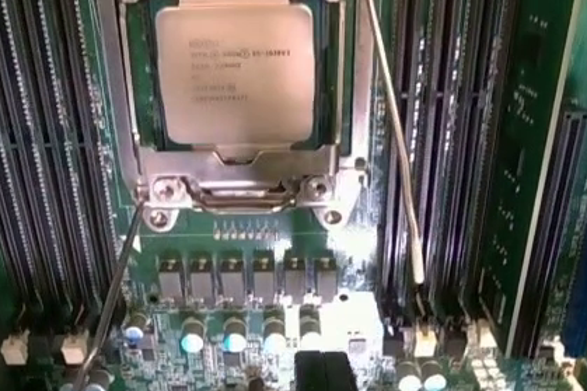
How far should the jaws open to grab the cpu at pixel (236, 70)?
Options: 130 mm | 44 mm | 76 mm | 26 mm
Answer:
44 mm
